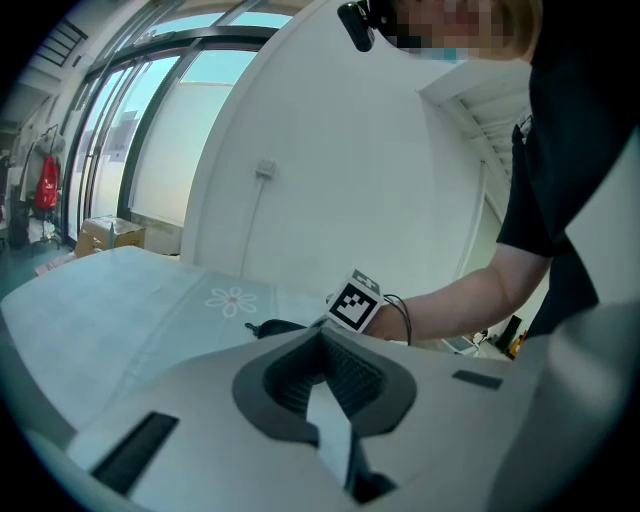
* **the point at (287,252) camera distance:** 86.5 cm
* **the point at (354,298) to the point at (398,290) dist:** 109.0 cm
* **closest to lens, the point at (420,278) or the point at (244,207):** The point at (244,207)
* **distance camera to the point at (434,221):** 102.6 cm
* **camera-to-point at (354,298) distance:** 21.1 cm
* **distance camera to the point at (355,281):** 21.3 cm
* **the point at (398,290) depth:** 111.0 cm
